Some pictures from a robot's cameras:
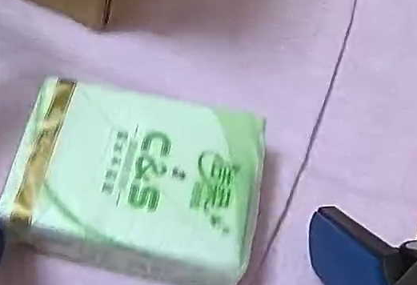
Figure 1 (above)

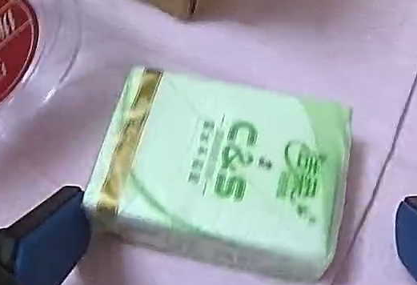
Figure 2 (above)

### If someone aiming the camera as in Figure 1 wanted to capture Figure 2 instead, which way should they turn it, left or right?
left

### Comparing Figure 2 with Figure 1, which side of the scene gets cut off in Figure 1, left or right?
left

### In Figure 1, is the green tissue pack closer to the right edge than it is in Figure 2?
no

